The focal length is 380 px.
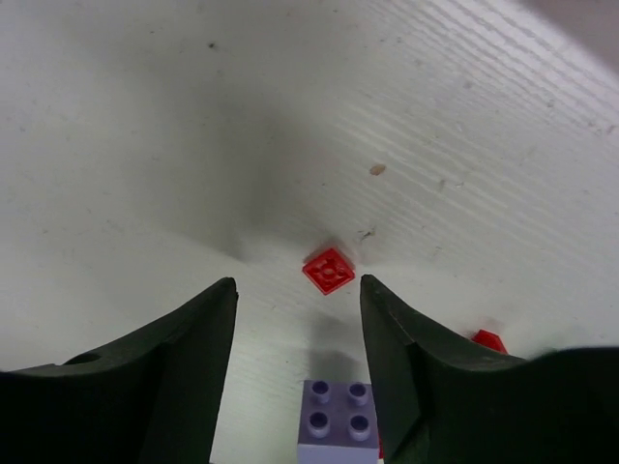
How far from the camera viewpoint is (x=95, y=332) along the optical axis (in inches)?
7.44

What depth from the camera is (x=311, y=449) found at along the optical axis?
0.482 feet

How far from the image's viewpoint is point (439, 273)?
0.526ft

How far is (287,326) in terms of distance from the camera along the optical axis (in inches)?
7.05

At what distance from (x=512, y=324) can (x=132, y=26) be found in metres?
0.190

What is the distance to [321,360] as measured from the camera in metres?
0.188

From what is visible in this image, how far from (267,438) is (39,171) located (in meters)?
0.179

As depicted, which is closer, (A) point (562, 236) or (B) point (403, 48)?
(B) point (403, 48)

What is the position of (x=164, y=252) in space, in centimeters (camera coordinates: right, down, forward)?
(-6.3, 0.8, 16.4)

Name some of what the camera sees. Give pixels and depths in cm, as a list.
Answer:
- purple brick (334, 420): 15.2 cm

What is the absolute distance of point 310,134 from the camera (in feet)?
0.449

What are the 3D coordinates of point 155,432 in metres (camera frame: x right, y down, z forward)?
(-0.030, 0.038, 0.072)

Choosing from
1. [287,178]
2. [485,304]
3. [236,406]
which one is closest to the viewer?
[287,178]

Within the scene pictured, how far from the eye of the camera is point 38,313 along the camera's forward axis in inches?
7.32

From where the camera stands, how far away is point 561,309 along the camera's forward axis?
0.542 feet

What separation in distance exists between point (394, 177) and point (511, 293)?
0.246ft

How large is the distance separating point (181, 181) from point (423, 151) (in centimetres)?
9.2

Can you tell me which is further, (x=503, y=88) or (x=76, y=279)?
(x=76, y=279)
